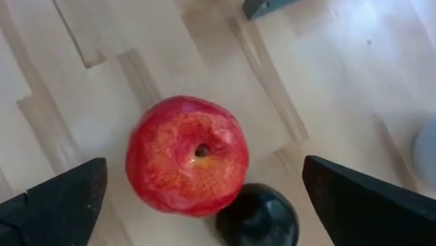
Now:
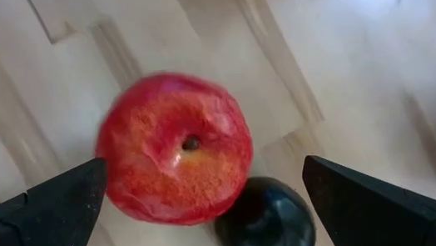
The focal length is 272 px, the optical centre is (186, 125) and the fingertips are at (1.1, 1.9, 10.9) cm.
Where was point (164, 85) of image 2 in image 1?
[183, 105]
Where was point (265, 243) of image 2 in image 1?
[257, 236]
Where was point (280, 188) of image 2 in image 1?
[271, 192]
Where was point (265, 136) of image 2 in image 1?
[259, 150]
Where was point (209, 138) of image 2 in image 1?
[216, 147]
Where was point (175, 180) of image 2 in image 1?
[190, 178]
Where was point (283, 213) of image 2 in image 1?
[272, 212]
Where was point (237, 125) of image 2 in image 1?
[238, 139]
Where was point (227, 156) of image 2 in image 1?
[230, 162]
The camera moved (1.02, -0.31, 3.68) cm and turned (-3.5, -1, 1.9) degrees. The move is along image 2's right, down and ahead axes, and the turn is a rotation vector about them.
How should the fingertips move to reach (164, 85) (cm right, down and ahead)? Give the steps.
Same point in image 1: (183, 105)
Lens distortion: small
With the camera's turn undone = (183, 105) rotated by (3.5, 1, -1.9) degrees = (187, 88)
Parallax in x = 187 − 164 = 23 px
Pixels from centre = 187 − 186 = 1 px
Depth = (focal length × move right − pixels from centre × move ahead) / parallax = (272 × 1.02 − 1 × 3.68) / 23 = (277.44 − 3.68) / 23 = 273.76 / 23 = 11.9 cm
Right of the camera = (x − centre x) × depth / focal length = (164 − 186) × 11.9 / 272 = -1.0 cm
Down from the camera = (y − centre y) × depth / focal length = (85 − 125) × 11.9 / 272 = -1.8 cm
From the fingertips = (right, down, depth) − fingertips = (-1.0, -1.8, 11.9) − (1.1, 1.9, 10.9) = (-2.1, -3.7, 1.0) cm
Between the fingers? no
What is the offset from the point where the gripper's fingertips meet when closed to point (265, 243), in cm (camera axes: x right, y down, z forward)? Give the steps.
Same point in image 1: (257, 236)
Lens distortion: small
With the camera's turn undone = (257, 236) rotated by (3.5, 1, -1.9) degrees = (264, 215)
Parallax in y = 215 − 243 = -28 px
Pixels from centre = 215 − 125 = 90 px
Depth = (focal length × move down − pixels from centre × move ahead) / parallax = (272 × (-0.31) − 90 × 3.68) / (-28) = (-84.32 − 331.2) / (-28) = -415.52 / (-28) = 14.8 cm
Right of the camera = (x − centre x) × depth / focal length = (265 − 186) × 14.8 / 272 = 4.3 cm
Down from the camera = (y − centre y) × depth / focal length = (243 − 125) × 14.8 / 272 = 6.4 cm
From the fingertips = (right, down, depth) − fingertips = (4.3, 6.4, 14.8) − (1.1, 1.9, 10.9) = (3.2, 4.5, 3.9) cm
Between the fingers? no
